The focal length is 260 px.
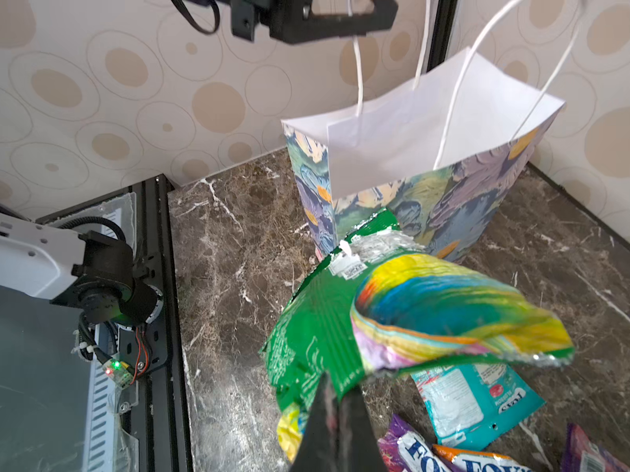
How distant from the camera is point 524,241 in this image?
0.42 meters

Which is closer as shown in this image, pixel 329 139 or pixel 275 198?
pixel 329 139

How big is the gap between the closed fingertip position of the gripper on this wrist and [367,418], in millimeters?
24

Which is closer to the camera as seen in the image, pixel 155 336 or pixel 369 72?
pixel 155 336

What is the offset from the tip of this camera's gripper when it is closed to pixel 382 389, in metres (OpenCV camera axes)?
(0.084, 0.142, 0.255)

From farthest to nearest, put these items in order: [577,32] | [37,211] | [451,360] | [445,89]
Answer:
1. [37,211]
2. [577,32]
3. [445,89]
4. [451,360]

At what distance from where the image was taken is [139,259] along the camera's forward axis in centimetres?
52.2

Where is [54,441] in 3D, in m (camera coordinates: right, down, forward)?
(-0.343, 0.255, 0.383)

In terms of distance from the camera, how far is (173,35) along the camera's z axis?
0.48 m

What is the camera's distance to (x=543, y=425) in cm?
30.0

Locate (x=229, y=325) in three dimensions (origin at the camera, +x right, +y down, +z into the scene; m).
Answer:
(-0.133, 0.132, 0.432)

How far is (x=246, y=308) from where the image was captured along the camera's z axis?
442 millimetres

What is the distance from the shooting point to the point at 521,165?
9.23 inches

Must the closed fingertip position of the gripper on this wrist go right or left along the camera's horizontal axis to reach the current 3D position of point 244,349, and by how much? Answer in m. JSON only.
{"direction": "left", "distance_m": 0.113}

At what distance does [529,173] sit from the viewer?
1.609ft

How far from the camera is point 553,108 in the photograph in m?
0.20

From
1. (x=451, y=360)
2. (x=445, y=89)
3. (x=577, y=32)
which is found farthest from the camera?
(x=577, y=32)

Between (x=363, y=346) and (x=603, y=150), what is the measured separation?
0.60m

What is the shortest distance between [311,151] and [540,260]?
1.396 feet

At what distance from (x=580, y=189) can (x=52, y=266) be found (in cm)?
80.5

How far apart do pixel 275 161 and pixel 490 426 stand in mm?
574

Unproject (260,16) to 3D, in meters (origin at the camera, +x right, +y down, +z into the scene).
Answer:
(-0.036, -0.135, 0.178)

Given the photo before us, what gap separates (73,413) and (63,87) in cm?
47.7

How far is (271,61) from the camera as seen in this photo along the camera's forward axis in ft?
1.82

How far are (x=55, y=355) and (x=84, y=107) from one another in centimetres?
39.1

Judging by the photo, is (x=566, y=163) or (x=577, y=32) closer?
(x=577, y=32)

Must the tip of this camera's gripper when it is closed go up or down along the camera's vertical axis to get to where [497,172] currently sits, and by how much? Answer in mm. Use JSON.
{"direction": "up", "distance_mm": 103}
